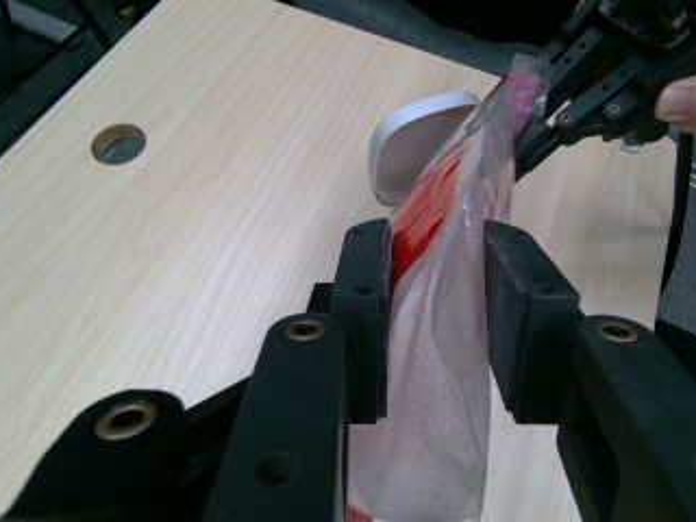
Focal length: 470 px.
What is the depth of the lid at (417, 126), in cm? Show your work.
Physical size ≈ 6.6 cm
Edge pixels: (373, 185), (442, 94)
Apparent size = √((442 - 373)² + (185 - 94)²) = 114 px
Depth = focal length · physical size / apparent size = 470 · 6.6 / 114 = 27.2 cm
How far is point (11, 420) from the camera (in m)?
0.333
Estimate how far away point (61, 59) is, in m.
1.328
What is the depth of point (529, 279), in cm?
8.7
